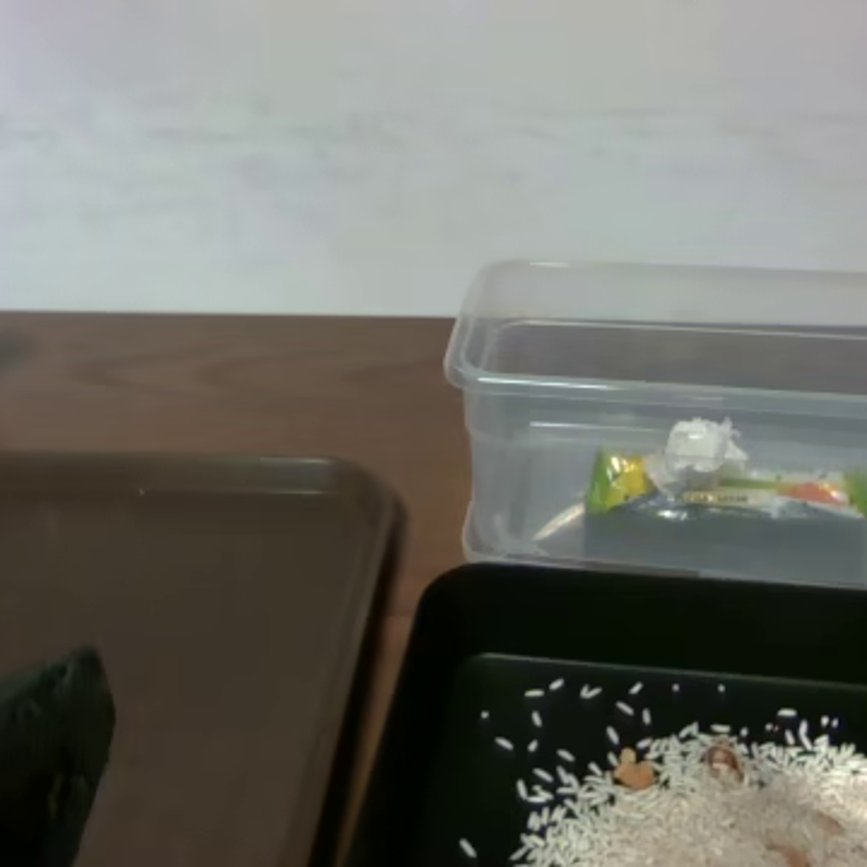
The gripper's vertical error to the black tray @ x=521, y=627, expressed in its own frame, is 131 mm down.
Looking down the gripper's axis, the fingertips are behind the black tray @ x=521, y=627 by 181 mm.
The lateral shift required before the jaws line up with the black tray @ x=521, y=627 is 14 mm to the right.
